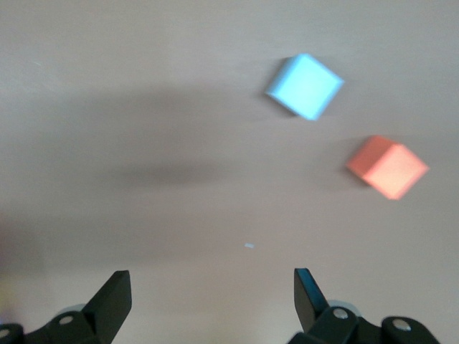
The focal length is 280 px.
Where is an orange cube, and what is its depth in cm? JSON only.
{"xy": [387, 166], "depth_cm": 37.8}
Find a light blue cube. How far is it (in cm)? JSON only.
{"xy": [304, 87], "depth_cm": 34.1}
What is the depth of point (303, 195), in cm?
44.9
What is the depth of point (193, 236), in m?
0.46
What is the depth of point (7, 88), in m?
0.38
